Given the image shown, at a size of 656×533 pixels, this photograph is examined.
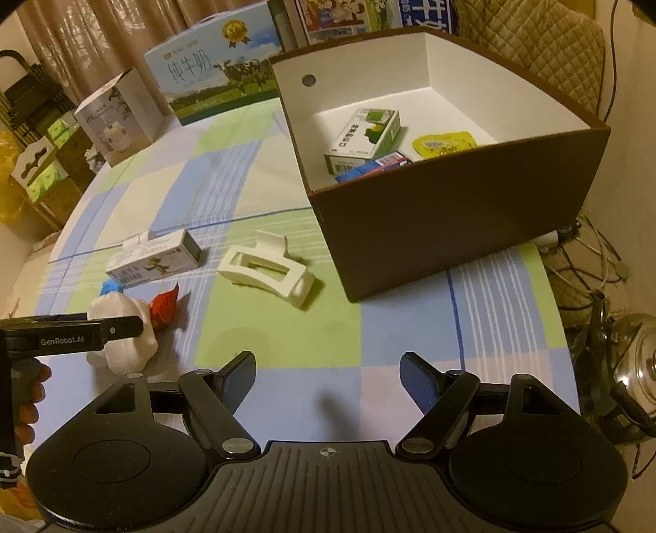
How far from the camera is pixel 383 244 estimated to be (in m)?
0.192

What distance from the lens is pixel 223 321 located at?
264 millimetres

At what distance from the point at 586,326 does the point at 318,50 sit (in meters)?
0.673

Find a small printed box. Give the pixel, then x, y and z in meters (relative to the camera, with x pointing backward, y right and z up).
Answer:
(115,123), at (-0.473, -0.452, 0.342)

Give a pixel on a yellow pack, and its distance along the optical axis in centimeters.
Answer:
[445, 144], 31.0 centimeters

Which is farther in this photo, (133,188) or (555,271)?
(555,271)

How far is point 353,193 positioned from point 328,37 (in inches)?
19.48

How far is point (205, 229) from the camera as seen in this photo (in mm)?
341

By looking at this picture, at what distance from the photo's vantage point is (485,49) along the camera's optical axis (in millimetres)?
241

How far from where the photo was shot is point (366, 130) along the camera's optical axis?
0.318m

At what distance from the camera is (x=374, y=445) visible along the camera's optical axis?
0.190 feet

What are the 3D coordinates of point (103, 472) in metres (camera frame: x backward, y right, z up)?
(-0.039, -0.043, -0.037)

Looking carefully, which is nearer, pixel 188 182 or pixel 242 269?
pixel 242 269

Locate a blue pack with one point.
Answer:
[373, 166]

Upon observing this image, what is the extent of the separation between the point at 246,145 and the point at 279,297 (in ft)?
0.941

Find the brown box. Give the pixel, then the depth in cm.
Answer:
(451,230), 19.6 cm

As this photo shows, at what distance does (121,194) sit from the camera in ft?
1.522

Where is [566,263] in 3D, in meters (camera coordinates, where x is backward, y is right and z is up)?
(-0.522, 0.524, 0.043)

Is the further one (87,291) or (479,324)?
(87,291)

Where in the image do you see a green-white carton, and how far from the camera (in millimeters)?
(365, 137), 311 millimeters

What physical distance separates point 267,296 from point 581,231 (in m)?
0.741

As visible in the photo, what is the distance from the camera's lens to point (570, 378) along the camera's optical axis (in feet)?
0.535

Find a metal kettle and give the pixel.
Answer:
(640,369)
